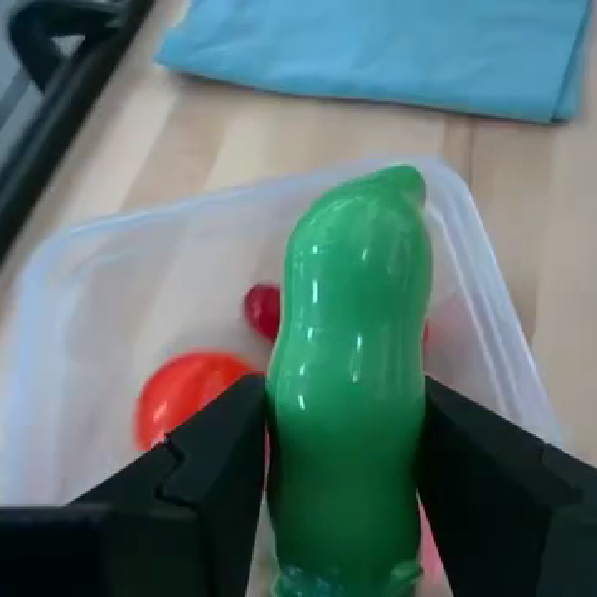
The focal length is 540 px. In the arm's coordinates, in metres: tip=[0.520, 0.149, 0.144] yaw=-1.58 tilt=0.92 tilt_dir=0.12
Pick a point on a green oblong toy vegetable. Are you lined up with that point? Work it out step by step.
Green oblong toy vegetable: at (352, 365)
Going straight down, the gripper lands at: (337, 397)
Offset right in the image ≈ 0.005 m
Offset up in the image ≈ -0.004 m
Image right, in the arm's axes = (cos(yaw), sin(yaw)) = (cos(-1.58), sin(-1.58)) = (-0.009, -1.000)
Image up, in the arm's axes = (-sin(yaw), cos(yaw)) = (1.000, -0.009)
Move = offset right × image right + offset up × image up = 0.005 × (-0.009, -1.000) + (-0.004) × (1.000, -0.009) = (-0.004, -0.005) m
Goal = tip + move = (0.520, 0.149) + (-0.004, -0.005) = (0.516, 0.144) m
Length of the move = √((-0.004)² + (-0.005)²) = 0.006 m
Lined up (within 0.02 m)? 0.006 < 0.02, so yes
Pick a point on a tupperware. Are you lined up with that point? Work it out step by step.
Tupperware: at (100, 299)
Going straight down, the gripper lands at: (337, 397)
Offset right in the image ≈ -0.132 m
Offset up in the image ≈ 0.112 m
Image right, in the arm's axes = (cos(yaw), sin(yaw)) = (cos(-1.58), sin(-1.58)) = (-0.009, -1.000)
Image up, in the arm's axes = (-sin(yaw), cos(yaw)) = (1.000, -0.009)
Move = offset right × image right + offset up × image up = -0.132 × (-0.009, -1.000) + 0.112 × (1.000, -0.009) = (0.113, 0.131) m
Goal = tip + move = (0.520, 0.149) + (0.113, 0.131) = (0.633, 0.280) m
Length of the move = √(0.113² + 0.131²) = 0.173 m
Lined up (within 0.02 m)? 0.173 ≥ 0.02, so no
